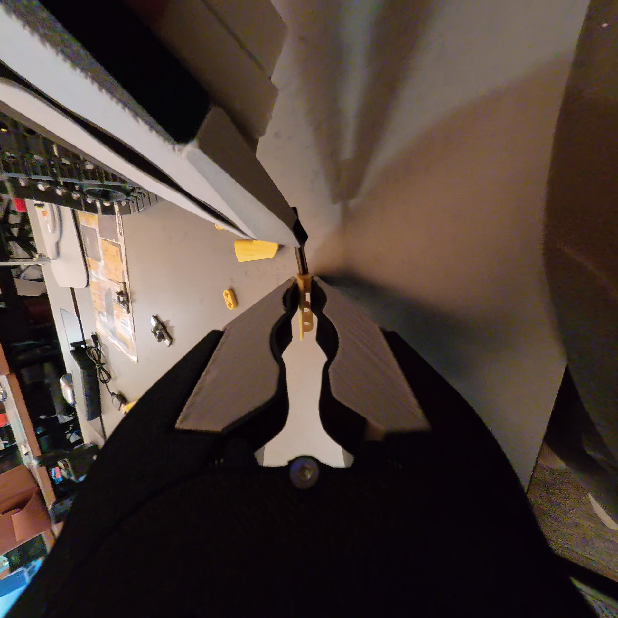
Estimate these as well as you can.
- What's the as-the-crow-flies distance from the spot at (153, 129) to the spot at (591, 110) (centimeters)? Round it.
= 13
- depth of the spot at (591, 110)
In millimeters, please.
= 81
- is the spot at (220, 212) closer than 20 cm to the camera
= yep
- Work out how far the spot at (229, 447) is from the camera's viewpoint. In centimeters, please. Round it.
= 6
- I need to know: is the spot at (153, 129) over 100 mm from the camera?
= nope
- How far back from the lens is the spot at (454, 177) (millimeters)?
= 105
